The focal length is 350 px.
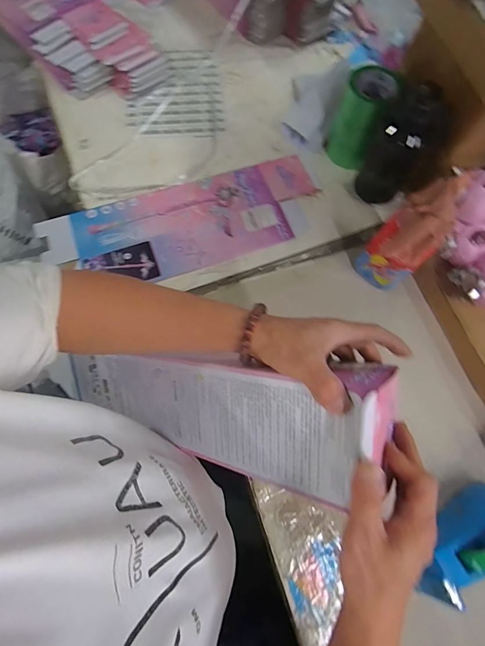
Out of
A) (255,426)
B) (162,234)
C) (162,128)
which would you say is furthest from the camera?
(162,128)

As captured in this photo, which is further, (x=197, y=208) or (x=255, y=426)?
(x=197, y=208)

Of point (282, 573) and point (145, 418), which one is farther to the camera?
point (282, 573)

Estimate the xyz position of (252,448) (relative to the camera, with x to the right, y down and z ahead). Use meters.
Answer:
(0.009, 0.122, 0.343)

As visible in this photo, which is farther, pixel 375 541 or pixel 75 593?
pixel 375 541

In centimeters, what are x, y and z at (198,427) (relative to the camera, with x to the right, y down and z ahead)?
(-4.8, 11.3, 38.3)

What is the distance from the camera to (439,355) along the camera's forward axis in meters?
0.686

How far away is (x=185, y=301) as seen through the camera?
0.331 metres

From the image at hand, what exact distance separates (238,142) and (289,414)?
707mm

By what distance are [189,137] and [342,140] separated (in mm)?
343

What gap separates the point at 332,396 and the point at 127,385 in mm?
272

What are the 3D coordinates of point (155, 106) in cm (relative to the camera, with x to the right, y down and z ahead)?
(-20.9, -51.7, 84.5)

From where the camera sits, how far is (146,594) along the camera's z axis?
0.244 meters

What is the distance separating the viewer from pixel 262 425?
0.333 m

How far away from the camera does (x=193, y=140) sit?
0.804 m

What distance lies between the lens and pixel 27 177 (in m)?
0.957

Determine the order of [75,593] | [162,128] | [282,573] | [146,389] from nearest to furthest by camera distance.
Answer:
[75,593], [146,389], [282,573], [162,128]

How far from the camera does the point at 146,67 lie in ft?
2.820

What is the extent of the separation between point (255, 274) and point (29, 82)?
3.378 feet

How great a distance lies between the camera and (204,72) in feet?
2.941

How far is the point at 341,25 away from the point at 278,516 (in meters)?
1.205

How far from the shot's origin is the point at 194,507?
0.333m

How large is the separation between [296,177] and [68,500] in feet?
2.458
